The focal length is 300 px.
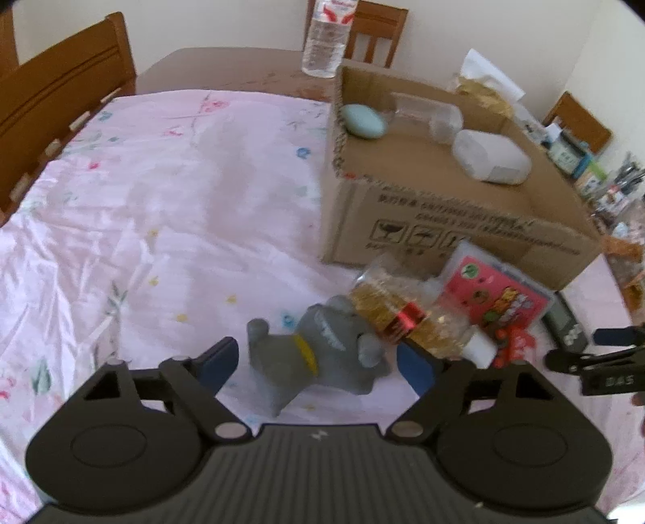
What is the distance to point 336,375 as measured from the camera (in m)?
0.133

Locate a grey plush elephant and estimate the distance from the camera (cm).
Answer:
(315,350), 13.7 cm

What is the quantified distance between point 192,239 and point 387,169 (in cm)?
18.5

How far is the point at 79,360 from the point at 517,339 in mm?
284

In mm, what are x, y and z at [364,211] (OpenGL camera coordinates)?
(25, 34, -166)

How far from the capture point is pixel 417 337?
0.154 m

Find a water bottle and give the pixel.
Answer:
(329, 36)

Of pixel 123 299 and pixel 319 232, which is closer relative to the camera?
pixel 123 299

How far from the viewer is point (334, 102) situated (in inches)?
8.92

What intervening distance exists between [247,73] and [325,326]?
456 millimetres

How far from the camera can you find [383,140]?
0.990 ft

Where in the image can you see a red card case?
[496, 298]

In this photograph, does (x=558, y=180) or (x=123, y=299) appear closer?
(x=123, y=299)

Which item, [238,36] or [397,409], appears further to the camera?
[238,36]

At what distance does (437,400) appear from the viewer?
0.070 m

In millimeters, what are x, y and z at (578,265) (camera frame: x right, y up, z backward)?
(232, 5, -195)

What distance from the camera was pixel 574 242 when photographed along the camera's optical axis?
17.3 cm

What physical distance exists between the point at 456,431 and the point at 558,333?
9.39 inches

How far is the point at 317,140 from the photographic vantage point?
299mm

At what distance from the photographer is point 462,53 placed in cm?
94.9
